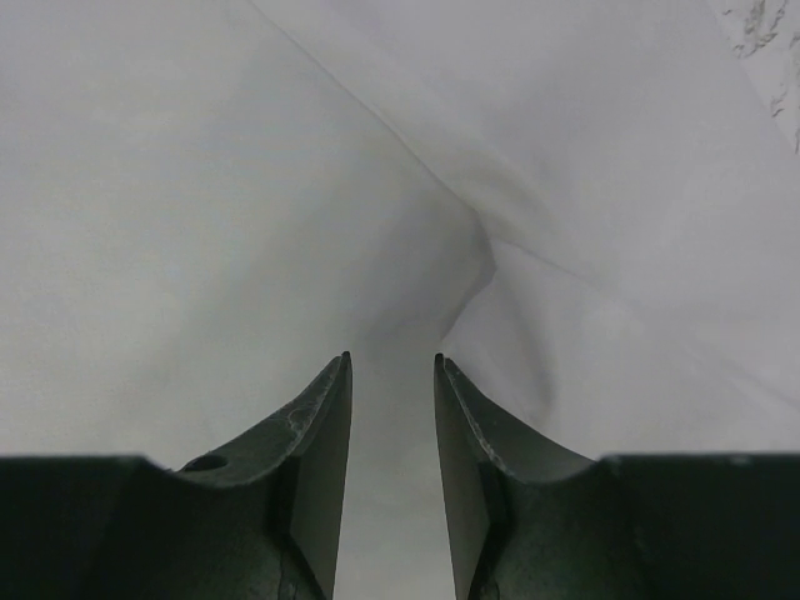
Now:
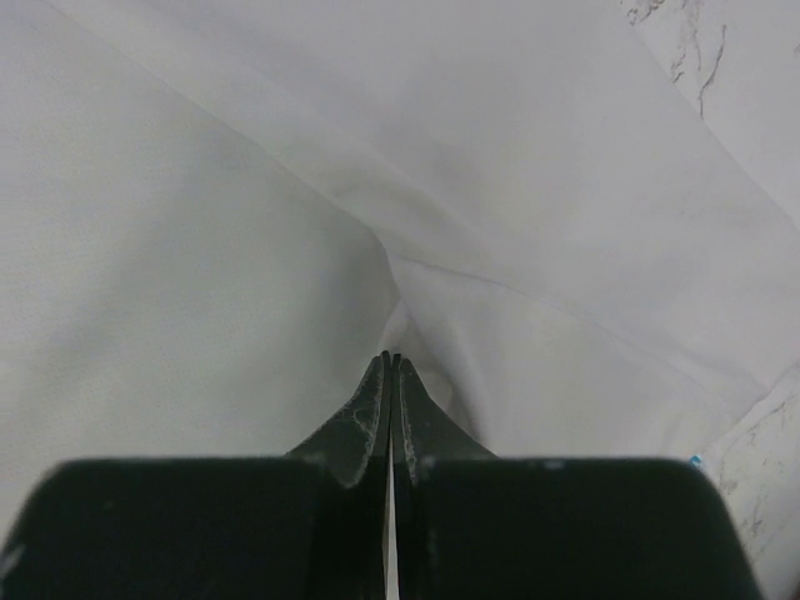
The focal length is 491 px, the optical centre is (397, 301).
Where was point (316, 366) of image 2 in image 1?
[410, 330]
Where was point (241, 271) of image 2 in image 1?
[361, 235]
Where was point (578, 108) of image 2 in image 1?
[675, 130]
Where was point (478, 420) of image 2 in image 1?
[545, 406]
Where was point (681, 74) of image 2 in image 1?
[780, 110]
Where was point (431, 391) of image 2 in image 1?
[506, 372]
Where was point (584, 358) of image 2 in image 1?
[651, 366]
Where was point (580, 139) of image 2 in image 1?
[673, 159]
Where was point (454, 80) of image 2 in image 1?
[565, 93]
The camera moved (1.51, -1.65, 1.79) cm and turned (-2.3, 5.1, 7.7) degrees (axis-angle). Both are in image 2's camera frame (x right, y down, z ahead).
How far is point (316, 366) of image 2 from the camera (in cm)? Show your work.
Match in image 1: (410, 330)
Lens distortion: small
With the camera's turn undone = (410, 330) rotated by (2.3, -5.1, -7.7) degrees = (369, 311)
Disparity in y = 311 − 366 = -55 px
Pixels from centre = 311 − 301 = 10 px
Depth = (focal length × move down − pixels from centre × move ahead) ÷ disparity = (491 × (-1.65) − 10 × 1.79) ÷ (-55) = (-810.15 − 17.9) ÷ (-55) = -828.05 ÷ (-55) = 15.1 cm
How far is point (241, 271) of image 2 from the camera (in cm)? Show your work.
Match in image 1: (361, 235)
Lens distortion: small
With the camera's turn undone = (361, 235) rotated by (2.3, -5.1, -7.7) degrees = (306, 222)
Disparity in x = 306 − 241 = 65 px
Pixels from centre = 306 − 397 = -91 px
Depth = (focal length × move right − pixels from centre × move ahead) ÷ disparity = (491 × 1.51 − (-91) × 1.79) ÷ 65 = (741.41 − (-162.89)) ÷ 65 = 904.3 ÷ 65 = 13.9 cm
